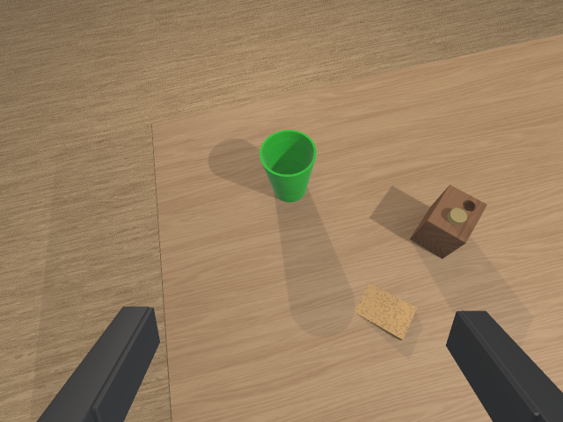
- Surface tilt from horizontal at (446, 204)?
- 0 degrees
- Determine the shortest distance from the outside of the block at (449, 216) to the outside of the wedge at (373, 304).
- 0.08 m
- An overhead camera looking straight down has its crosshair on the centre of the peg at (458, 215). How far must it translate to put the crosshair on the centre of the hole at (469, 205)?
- 0.03 m
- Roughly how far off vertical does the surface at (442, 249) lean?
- 0 degrees
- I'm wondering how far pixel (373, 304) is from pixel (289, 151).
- 0.24 m
